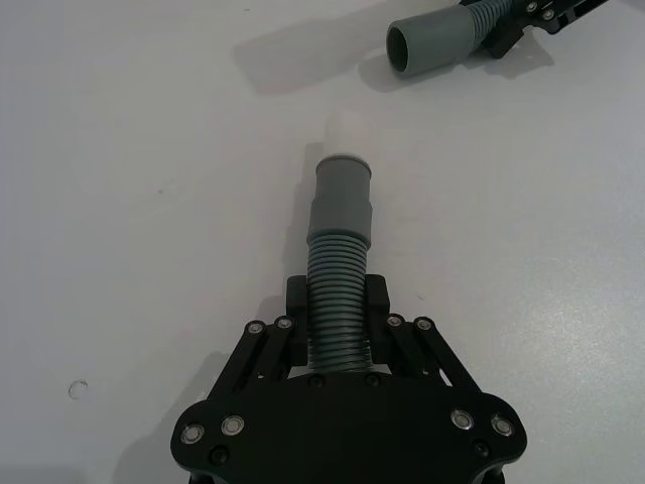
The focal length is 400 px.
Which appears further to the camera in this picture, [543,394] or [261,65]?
[261,65]

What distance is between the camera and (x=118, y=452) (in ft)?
0.452

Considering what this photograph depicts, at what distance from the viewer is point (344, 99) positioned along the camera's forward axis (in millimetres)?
236

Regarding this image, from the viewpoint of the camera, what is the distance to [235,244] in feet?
0.600

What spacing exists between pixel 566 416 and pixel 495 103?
0.595 ft

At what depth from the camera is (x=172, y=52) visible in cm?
23.1

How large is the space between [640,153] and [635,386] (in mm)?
146

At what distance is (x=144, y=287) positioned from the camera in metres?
0.166

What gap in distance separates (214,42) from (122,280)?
15.8cm

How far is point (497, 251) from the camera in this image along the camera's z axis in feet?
0.663

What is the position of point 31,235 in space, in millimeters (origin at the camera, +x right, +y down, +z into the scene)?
(-124, -4, 168)

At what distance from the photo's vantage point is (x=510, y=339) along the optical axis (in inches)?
7.14

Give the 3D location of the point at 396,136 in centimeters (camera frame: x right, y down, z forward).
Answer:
(4.3, -6.1, 22.7)

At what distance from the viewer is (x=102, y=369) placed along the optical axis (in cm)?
14.9

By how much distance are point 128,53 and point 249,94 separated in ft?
0.241

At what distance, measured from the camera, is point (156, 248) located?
175 millimetres

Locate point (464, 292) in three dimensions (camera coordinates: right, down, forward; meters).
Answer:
(0.068, 0.023, 0.189)

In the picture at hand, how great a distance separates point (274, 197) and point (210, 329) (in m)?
0.071

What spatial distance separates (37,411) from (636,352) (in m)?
0.256
